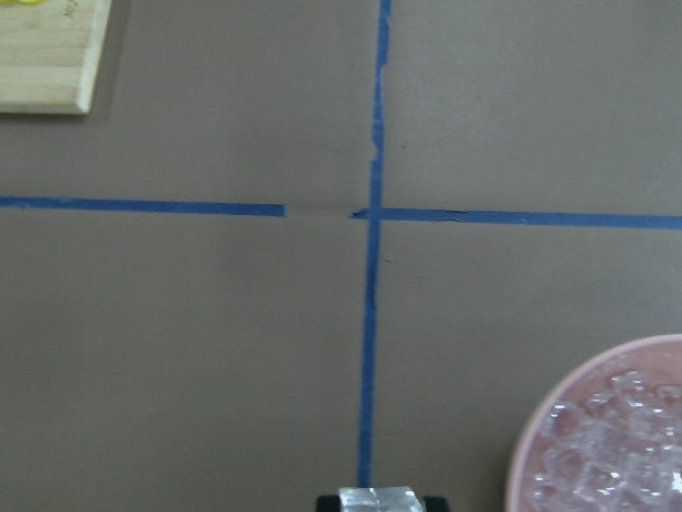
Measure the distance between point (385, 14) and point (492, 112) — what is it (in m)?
0.130

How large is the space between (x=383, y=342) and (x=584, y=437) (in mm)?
143

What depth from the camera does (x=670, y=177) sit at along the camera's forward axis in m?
0.385

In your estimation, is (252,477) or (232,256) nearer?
(252,477)

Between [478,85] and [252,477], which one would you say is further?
[478,85]

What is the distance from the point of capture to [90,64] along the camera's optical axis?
17.25 inches

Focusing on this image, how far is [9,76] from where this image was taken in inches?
17.30

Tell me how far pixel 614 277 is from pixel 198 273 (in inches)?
12.48

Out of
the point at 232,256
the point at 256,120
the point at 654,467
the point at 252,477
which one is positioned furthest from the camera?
the point at 256,120

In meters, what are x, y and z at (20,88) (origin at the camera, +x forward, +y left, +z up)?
(0.435, 0.279, 0.145)

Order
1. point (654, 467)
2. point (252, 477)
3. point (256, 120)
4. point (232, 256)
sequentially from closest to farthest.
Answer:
point (654, 467) < point (252, 477) < point (232, 256) < point (256, 120)

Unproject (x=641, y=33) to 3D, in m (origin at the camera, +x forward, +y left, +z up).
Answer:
(0.415, -0.248, 0.184)

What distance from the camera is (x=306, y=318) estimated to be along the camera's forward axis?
386 mm

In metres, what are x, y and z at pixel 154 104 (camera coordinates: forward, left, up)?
(0.441, 0.163, 0.133)

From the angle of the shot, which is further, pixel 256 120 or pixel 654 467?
pixel 256 120

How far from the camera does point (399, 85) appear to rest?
42.3 cm

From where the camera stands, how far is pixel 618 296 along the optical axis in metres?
0.369

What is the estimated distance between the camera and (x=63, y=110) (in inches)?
17.16

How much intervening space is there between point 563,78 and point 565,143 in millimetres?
58

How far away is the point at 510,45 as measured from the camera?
423 millimetres

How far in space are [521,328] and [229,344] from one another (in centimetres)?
21.8

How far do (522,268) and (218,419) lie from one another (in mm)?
253

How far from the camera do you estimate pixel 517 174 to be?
1.301ft
